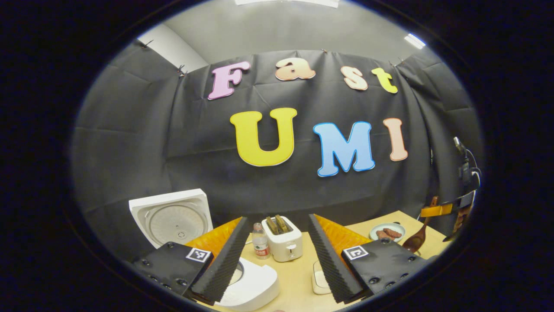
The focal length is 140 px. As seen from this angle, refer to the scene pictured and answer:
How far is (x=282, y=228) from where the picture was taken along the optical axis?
1.744 feet

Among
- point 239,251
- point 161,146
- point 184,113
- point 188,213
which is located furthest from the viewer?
point 184,113

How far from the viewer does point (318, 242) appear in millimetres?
96

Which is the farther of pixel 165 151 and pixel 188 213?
pixel 165 151

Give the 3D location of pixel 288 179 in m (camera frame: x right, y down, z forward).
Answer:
(0.063, 0.124, 0.720)

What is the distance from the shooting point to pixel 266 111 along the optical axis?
72.0cm

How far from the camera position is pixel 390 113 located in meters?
0.659

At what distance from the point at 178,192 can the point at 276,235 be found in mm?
427

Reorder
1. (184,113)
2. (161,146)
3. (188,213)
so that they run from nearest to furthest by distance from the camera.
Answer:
(188,213), (161,146), (184,113)

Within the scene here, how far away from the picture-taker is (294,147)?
71.5 centimetres

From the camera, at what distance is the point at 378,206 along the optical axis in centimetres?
68.5

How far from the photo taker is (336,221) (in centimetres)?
70.9

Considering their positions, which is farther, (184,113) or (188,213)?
(184,113)

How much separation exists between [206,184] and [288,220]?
52.4cm

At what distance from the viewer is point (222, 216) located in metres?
0.745

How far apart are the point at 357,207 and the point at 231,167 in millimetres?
797

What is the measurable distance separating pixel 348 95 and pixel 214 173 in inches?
37.93

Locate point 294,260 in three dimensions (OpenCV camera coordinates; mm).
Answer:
(84, 534, 471)

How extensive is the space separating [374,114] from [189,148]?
119.1cm

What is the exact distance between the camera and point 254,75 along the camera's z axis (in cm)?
72.2

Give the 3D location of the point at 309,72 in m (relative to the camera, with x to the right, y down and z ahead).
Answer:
(0.205, -0.618, 0.700)

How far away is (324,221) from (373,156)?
77.3cm
